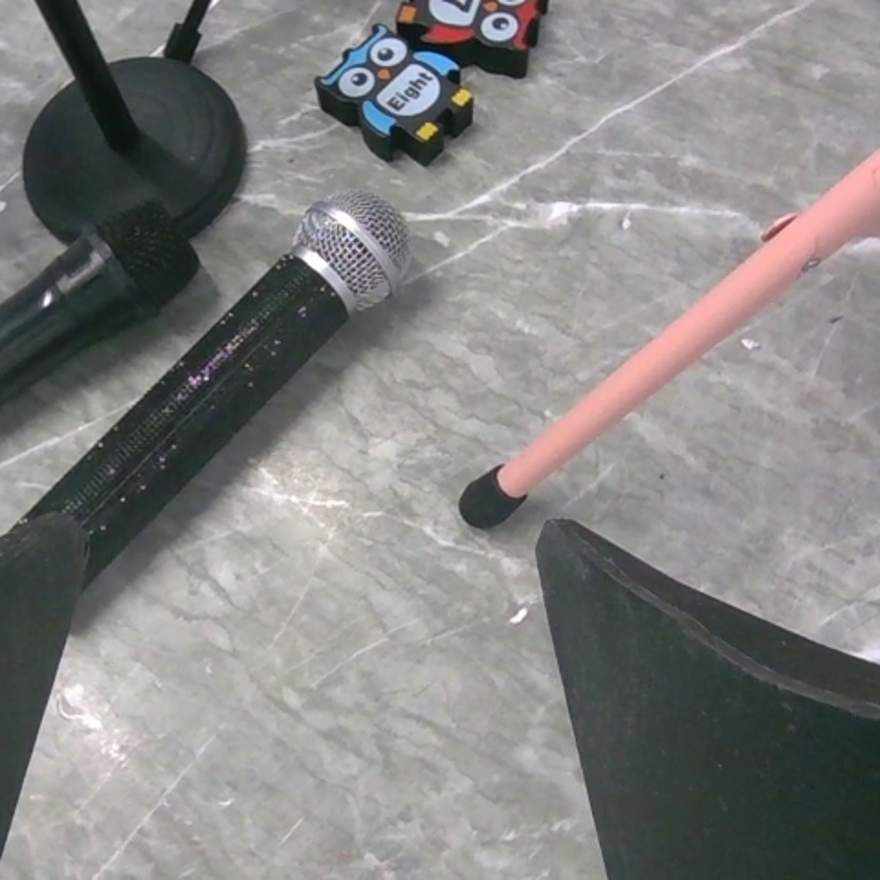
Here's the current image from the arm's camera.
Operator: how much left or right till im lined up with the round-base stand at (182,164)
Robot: About 6.9 cm left.
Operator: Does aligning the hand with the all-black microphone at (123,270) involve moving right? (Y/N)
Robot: N
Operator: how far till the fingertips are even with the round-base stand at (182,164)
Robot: Still 26.6 cm.
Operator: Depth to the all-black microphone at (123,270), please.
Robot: Around 33.8 cm.
